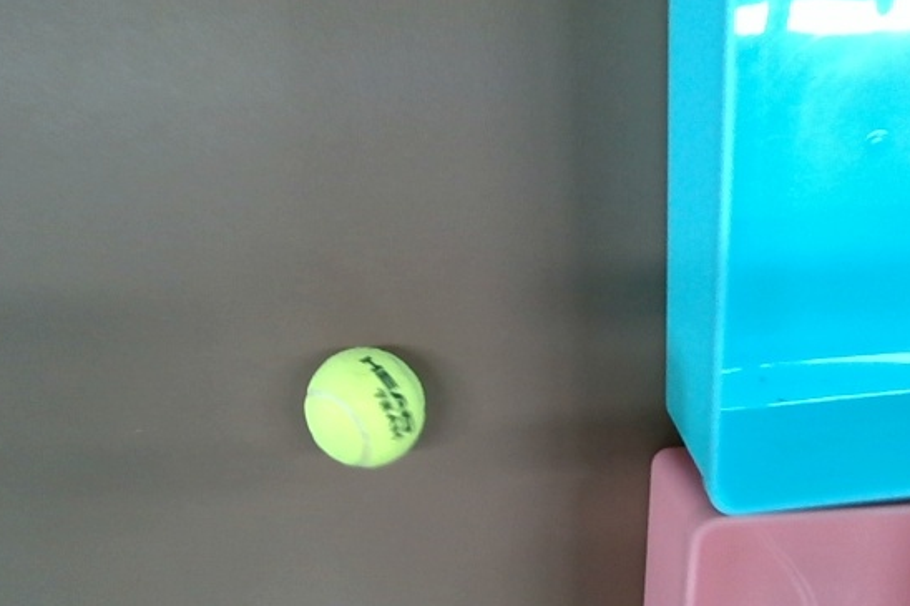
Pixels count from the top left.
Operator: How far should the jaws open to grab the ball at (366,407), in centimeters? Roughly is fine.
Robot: 7 centimeters
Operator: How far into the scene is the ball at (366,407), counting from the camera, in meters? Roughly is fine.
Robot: 0.33 meters
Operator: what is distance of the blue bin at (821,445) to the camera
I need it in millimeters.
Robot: 352 millimeters
